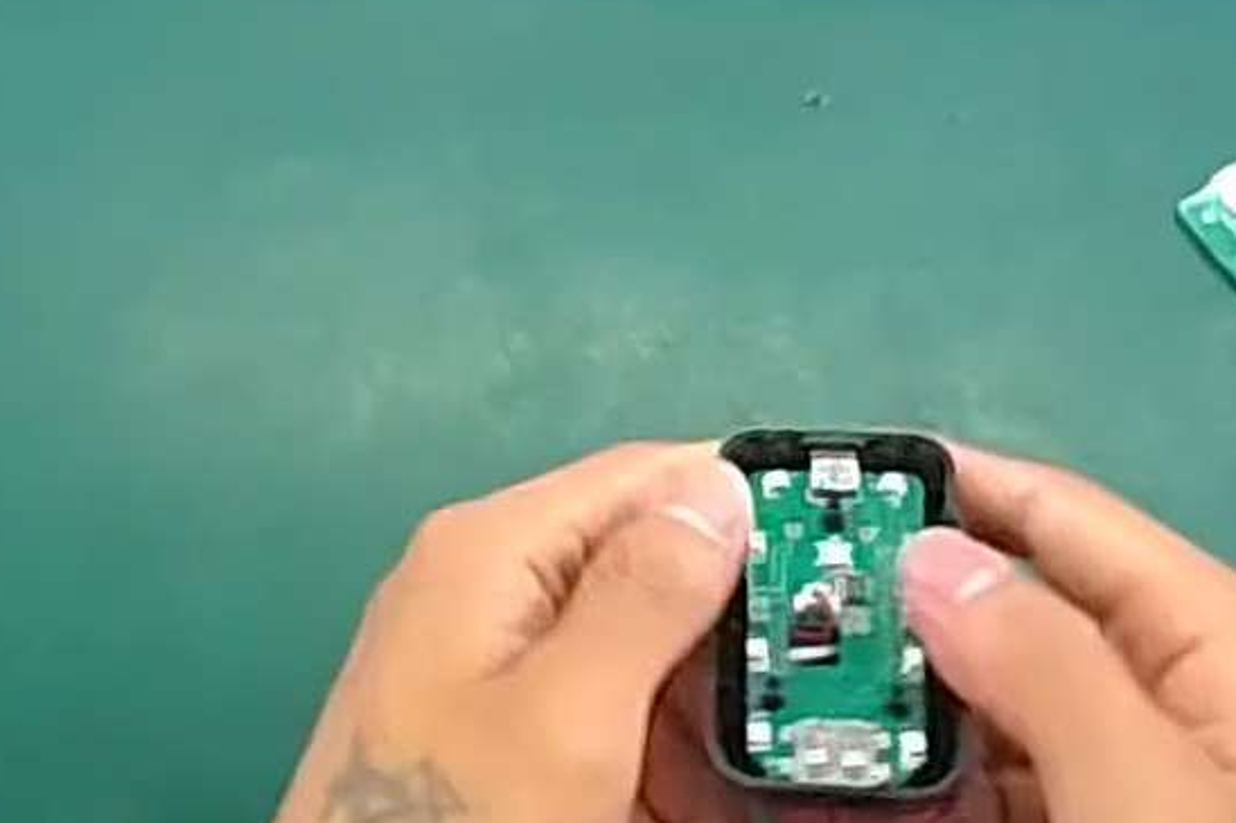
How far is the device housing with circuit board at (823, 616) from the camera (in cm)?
27.9
